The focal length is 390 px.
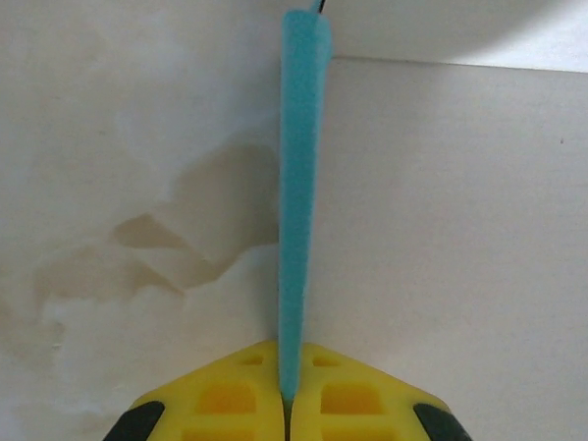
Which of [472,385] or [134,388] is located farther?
[472,385]

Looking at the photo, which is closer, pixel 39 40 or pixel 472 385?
pixel 39 40

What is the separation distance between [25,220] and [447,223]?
0.098 metres

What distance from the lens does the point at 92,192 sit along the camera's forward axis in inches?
3.15

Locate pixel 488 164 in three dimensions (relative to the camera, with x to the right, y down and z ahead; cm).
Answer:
(5.0, -1.4, 10.0)

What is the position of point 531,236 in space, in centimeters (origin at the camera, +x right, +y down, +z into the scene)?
(6.5, 0.4, 10.7)

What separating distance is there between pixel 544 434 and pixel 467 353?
43 millimetres

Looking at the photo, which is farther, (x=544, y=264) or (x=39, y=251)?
(x=544, y=264)

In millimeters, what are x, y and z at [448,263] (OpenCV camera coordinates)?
(40, 11, 102)

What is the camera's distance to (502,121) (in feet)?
0.323

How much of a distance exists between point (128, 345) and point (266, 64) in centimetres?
7.0

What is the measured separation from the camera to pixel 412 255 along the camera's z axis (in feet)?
0.326

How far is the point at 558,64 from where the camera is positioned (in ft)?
0.326

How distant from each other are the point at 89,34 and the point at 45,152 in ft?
0.083

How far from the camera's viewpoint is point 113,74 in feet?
0.253

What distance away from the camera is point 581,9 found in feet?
0.322

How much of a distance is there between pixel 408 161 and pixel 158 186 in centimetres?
5.9

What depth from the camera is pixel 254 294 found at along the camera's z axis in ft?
0.301

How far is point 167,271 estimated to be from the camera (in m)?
0.086

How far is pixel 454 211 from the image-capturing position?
0.328ft
